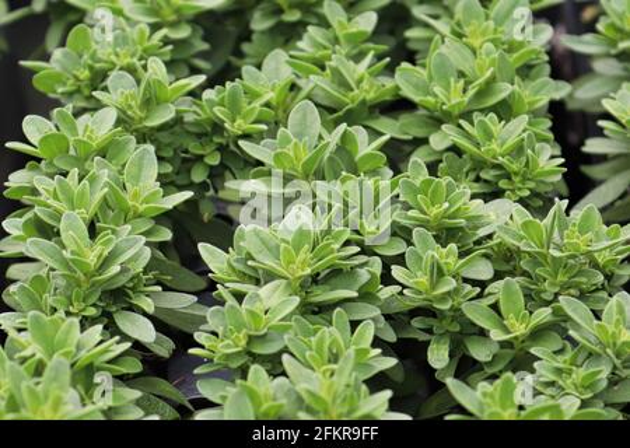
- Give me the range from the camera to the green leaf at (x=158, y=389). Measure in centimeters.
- Approx. 63.5 cm.
